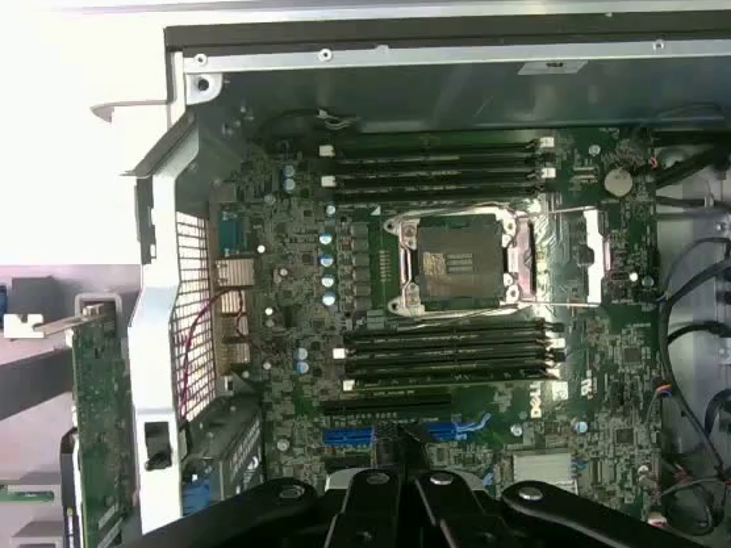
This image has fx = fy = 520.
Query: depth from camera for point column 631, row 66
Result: about 23.1 cm
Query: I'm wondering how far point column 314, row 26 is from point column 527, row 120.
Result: about 19.0 cm
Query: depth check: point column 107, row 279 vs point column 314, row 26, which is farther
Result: point column 107, row 279
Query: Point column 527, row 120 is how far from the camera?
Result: about 34.4 cm
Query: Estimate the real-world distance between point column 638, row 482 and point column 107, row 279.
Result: about 40.8 cm
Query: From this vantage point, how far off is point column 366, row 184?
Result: about 35.5 cm
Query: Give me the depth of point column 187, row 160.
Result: about 22.2 cm
